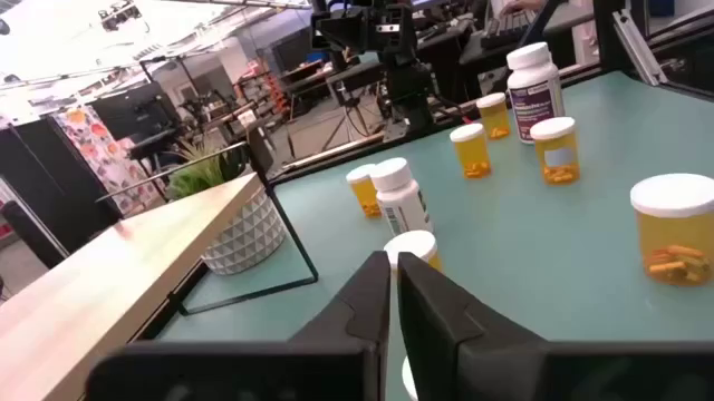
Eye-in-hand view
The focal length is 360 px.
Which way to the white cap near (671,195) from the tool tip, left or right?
right
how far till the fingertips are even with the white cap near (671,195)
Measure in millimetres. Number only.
127
